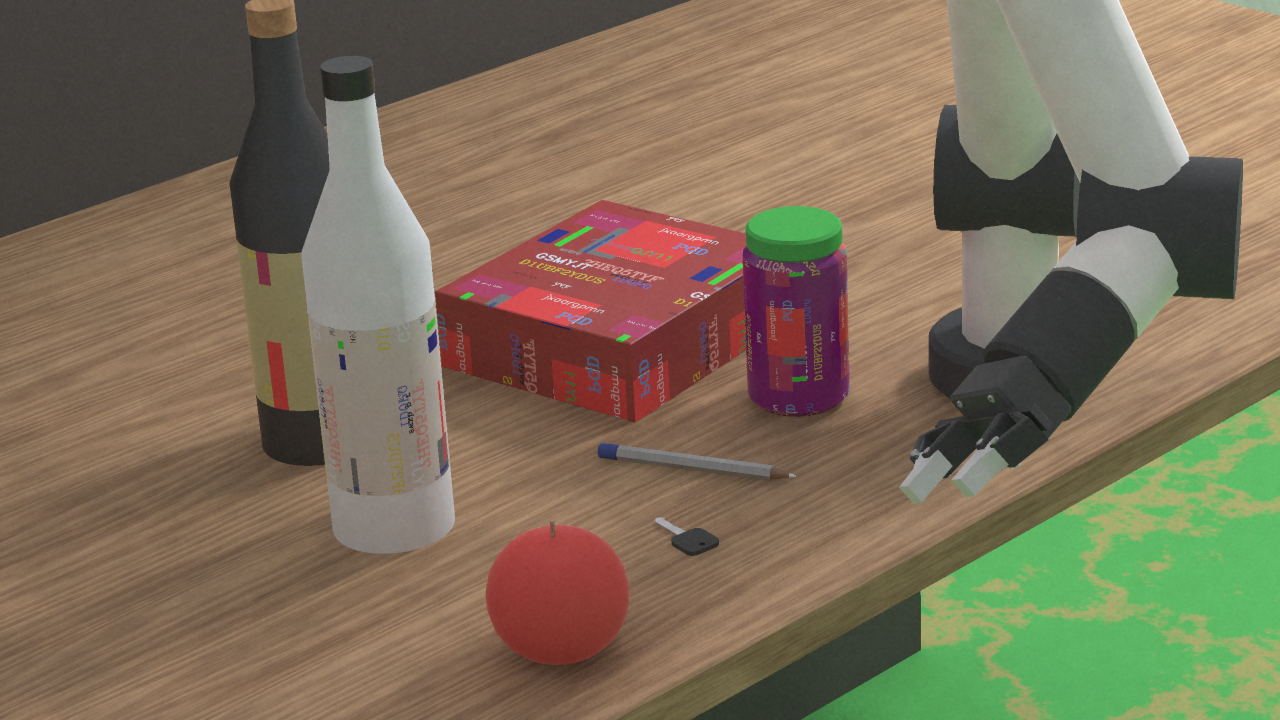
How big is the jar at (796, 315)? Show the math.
Real span ≈ 13.8 cm
Opposite edges: (793, 206), (799, 416)
Apparent span = √((799 - 793)² + (416 - 206)²) = 210 px
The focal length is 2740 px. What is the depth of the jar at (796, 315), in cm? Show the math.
Depth = focal length × real span / apparent span = 2740 × 13.8 / 210 = 180.1 cm
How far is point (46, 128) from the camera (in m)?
2.16
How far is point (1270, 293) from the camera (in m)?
1.94
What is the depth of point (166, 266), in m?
2.09
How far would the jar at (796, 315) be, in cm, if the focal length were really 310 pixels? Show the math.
Depth = focal length × real span / apparent span = 310 × 13.8 / 210 = 20.4 cm
